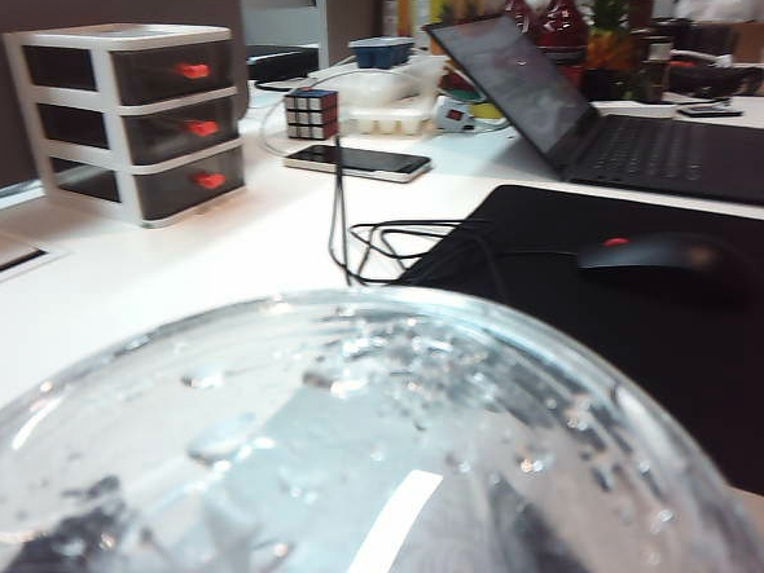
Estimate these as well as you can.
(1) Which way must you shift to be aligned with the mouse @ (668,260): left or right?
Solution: right
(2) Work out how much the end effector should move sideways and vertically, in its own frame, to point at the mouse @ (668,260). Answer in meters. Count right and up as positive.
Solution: (0.206, -0.104)
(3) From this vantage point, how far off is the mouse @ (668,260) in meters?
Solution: 0.381
